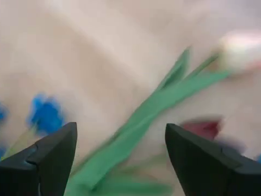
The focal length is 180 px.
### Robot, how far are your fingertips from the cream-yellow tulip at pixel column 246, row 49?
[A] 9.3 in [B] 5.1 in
[B]

